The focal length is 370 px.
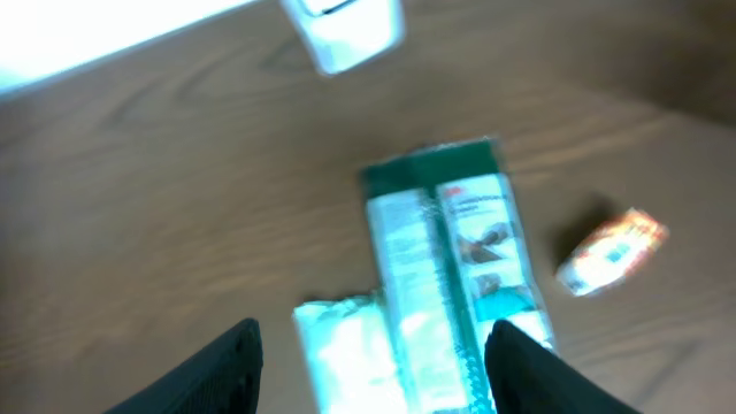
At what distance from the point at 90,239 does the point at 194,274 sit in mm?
135

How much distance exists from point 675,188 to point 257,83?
450mm

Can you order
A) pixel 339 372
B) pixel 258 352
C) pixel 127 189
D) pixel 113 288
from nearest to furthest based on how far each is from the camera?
1. pixel 258 352
2. pixel 339 372
3. pixel 113 288
4. pixel 127 189

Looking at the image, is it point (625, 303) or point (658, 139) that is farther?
point (658, 139)

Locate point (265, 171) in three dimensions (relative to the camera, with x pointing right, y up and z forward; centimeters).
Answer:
(-11.5, 3.9, 40.4)

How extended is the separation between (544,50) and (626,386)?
339 millimetres

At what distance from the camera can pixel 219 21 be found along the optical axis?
0.472m

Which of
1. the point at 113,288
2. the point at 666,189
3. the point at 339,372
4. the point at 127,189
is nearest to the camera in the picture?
the point at 339,372

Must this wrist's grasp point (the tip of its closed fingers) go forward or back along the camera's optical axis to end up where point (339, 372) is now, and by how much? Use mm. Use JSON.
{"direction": "forward", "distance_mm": 228}

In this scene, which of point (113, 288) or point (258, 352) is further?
point (113, 288)

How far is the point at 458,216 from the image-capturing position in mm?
349

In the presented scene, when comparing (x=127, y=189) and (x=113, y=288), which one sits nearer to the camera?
(x=113, y=288)

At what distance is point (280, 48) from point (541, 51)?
0.301 meters

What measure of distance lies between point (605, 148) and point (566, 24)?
6.08 inches

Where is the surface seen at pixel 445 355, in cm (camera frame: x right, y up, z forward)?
(6.3, -12.6, 31.6)

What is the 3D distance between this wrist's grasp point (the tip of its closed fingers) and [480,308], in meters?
0.252

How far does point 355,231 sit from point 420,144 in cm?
11.4

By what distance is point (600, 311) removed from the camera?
327mm

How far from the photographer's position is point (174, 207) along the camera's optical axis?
0.404m

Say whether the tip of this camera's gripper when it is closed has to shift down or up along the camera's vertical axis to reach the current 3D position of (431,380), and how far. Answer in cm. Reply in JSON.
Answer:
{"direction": "down", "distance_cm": 11.1}

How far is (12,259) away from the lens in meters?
0.410

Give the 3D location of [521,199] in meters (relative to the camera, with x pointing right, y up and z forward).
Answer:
(0.147, 0.008, 0.364)

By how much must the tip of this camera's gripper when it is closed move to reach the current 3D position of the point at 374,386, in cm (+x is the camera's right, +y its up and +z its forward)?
(0.4, -11.9, 22.2)

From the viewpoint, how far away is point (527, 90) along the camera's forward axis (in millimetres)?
397

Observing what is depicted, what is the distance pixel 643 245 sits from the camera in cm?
29.2

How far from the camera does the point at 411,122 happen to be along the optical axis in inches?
15.80

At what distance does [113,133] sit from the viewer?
442 mm
